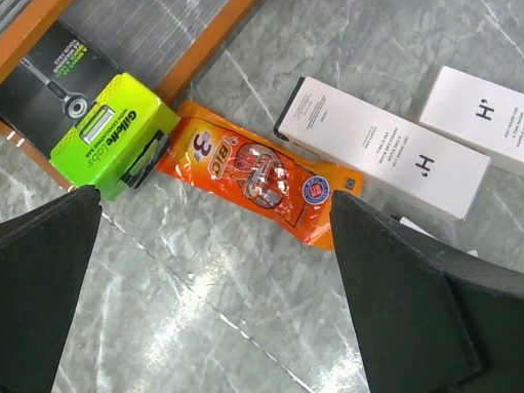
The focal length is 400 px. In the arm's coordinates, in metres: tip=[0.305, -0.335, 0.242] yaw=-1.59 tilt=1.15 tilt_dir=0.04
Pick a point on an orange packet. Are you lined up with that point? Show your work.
Orange packet: at (214, 156)
Where the gripper would land if lowered vertically: (259, 233)
Error right in the picture: about -0.038 m
Error up in the picture: about 0.067 m
Picture right, in the arm's axes = (cos(yaw), sin(yaw)) = (cos(-1.59), sin(-1.59)) = (-0.019, -1.000)
Picture up, in the arm's axes = (-sin(yaw), cos(yaw)) = (1.000, -0.019)
Move = error right * picture right + error up * picture up = -0.038 * (-0.019, -1.000) + 0.067 * (1.000, -0.019) = (0.068, 0.037) m
Goal = tip + move = (0.305, -0.335) + (0.068, 0.037) = (0.373, -0.298) m
Distance to move = sqrt(0.068^2 + 0.037^2) = 0.077 m
Lined up (within 0.02 m)? 0.077 >= 0.02, so no
